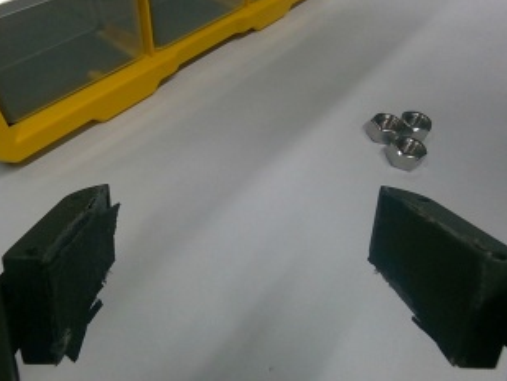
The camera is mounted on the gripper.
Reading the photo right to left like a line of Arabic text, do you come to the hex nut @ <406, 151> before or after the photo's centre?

before

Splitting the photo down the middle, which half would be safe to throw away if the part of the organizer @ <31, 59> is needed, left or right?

right

